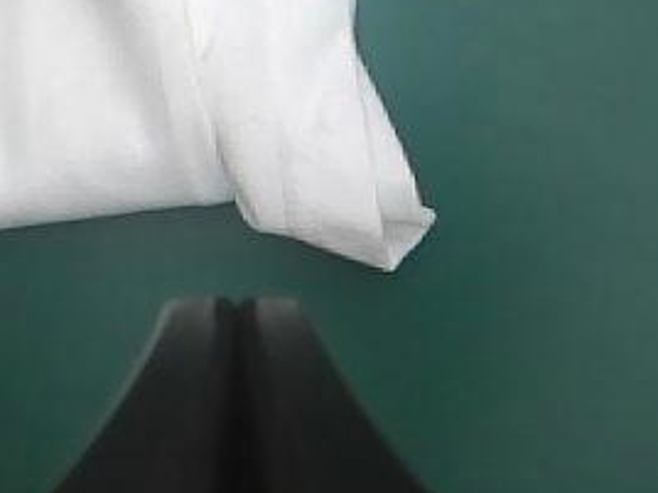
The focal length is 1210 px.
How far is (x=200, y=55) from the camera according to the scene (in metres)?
0.307

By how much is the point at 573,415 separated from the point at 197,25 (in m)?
0.134

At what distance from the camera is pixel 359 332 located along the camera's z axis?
31.3cm

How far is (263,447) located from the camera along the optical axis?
9.3cm

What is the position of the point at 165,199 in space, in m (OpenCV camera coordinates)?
(-0.042, -0.012, 0.313)

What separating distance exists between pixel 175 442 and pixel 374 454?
0.57 inches

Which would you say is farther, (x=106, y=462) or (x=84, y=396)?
(x=84, y=396)

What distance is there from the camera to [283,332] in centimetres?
11.2

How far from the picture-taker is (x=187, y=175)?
1.022 ft

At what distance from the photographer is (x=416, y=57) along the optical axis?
12.08 inches

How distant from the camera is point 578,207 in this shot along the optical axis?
30.8 cm

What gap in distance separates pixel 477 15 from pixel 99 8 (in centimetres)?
9.7

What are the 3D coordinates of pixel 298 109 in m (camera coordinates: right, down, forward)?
(-0.007, -0.033, 0.295)

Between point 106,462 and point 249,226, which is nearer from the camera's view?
point 106,462

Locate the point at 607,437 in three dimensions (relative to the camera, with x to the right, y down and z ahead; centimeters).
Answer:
(6.7, 4.5, 31.2)

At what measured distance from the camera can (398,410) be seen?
314 mm

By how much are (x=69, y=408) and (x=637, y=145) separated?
0.517 feet

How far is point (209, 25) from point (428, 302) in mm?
89

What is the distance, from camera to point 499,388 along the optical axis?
31.3 centimetres

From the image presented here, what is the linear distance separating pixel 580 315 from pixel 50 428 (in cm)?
13.7

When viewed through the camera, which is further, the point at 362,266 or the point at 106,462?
the point at 362,266
